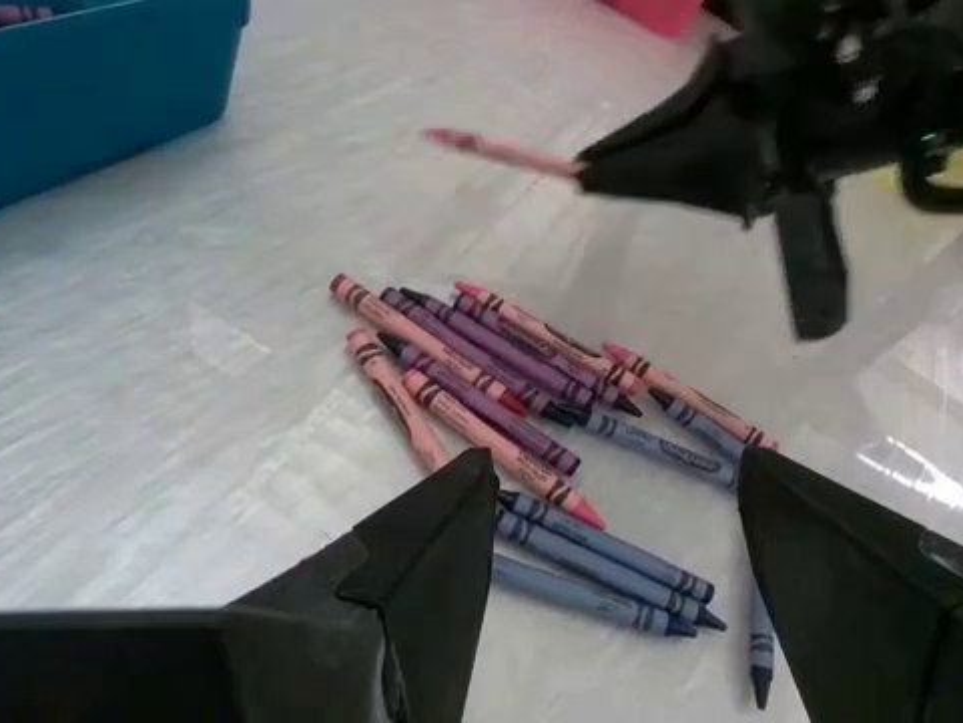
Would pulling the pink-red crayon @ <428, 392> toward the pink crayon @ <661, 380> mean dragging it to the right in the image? yes
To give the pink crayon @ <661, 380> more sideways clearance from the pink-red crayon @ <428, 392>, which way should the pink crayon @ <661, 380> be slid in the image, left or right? right
